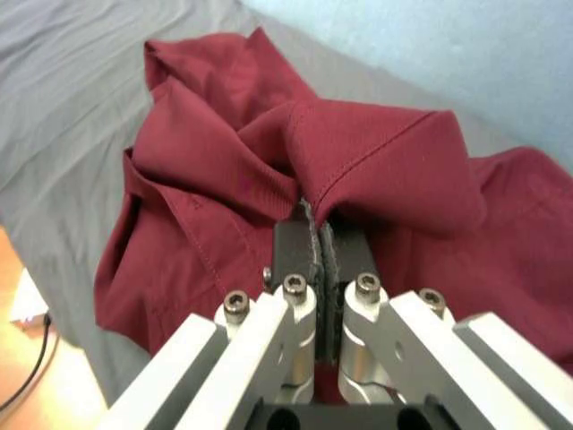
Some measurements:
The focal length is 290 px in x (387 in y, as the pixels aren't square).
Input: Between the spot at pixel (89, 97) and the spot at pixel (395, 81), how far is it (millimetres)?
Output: 524 millimetres.
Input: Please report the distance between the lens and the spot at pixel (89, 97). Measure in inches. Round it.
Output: 17 inches.
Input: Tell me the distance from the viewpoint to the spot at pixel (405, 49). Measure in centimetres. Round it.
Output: 55 centimetres.
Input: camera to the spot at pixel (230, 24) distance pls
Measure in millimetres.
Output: 581 millimetres.
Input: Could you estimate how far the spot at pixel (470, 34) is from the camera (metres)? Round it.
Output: 0.48 metres.
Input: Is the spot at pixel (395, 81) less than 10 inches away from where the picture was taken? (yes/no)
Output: No.
